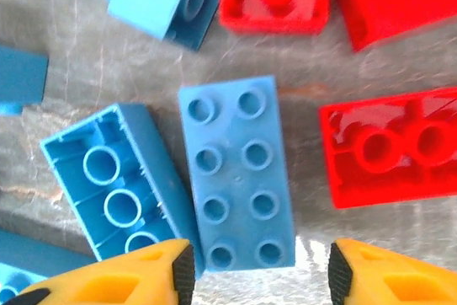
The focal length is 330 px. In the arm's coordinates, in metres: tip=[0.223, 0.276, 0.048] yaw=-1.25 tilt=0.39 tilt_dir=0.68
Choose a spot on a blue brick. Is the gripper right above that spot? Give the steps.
Blue brick: at (238, 174)
Where the gripper would land: (267, 234)
Error right in the picture ≈ -0.010 m
Error up in the picture ≈ 0.019 m
Picture right, in the arm's axes = (cos(yaw), sin(yaw)) = (cos(-1.25), sin(-1.25)) = (0.315, -0.949)
Picture up, in the arm's axes = (-sin(yaw), cos(yaw)) = (0.949, 0.315)
Move = error right · picture right + error up · picture up = -0.010 · (0.315, -0.949) + 0.019 · (0.949, 0.315) = (0.015, 0.015) m
Target = tip + move = (0.223, 0.276) + (0.015, 0.015) = (0.238, 0.291) m
Length of the move = √(0.015² + 0.015²) = 0.021 m
Lined up (within 0.02 m)? 0.021 ≥ 0.02, so no
